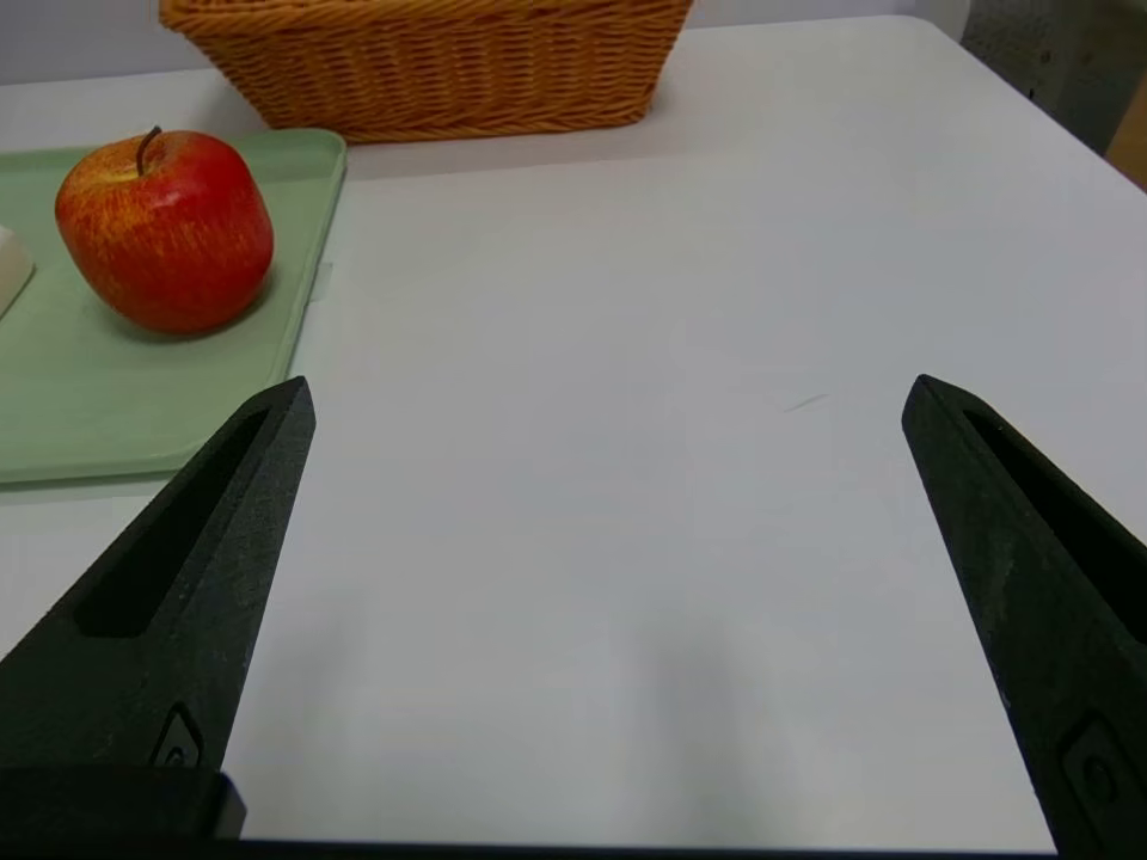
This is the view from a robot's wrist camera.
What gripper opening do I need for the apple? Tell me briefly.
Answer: The span of the apple from edge to edge is 0.07m.
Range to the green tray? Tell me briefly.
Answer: Along the camera's viewing axis, the green tray is 0.31m out.
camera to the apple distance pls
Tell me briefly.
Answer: In camera coordinates, the apple has a depth of 0.29m.
